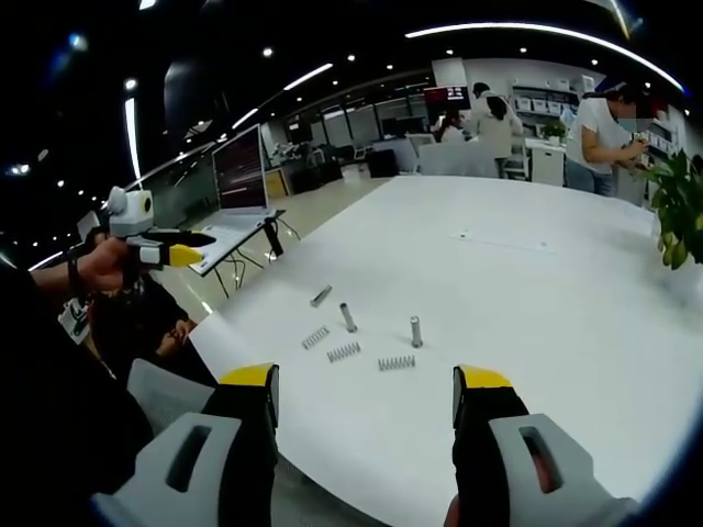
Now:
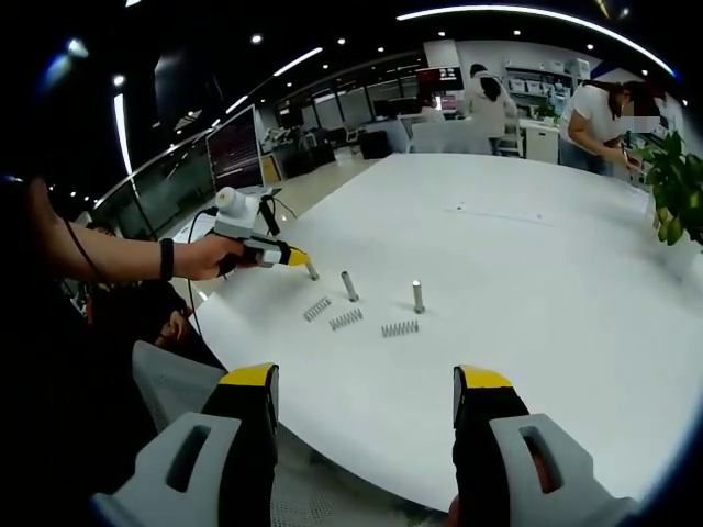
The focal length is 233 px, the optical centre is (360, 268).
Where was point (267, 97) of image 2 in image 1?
[277, 110]
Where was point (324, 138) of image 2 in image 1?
[332, 155]
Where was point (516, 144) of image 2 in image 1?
[522, 164]
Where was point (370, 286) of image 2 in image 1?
[369, 317]
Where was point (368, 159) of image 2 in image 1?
[375, 178]
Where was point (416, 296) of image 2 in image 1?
[414, 331]
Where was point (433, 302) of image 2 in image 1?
[431, 336]
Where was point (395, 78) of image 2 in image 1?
[404, 96]
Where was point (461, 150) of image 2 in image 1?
[467, 173]
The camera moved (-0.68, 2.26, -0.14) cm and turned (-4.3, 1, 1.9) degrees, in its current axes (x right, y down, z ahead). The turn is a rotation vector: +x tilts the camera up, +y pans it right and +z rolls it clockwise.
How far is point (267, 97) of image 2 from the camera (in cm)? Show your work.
In image 1: (277, 110)
Lens distortion: too large to triangulate
Depth ~ 431.7 cm
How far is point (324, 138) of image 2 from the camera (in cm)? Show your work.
In image 1: (332, 155)
Lens distortion: too large to triangulate
Depth ~ 474.3 cm
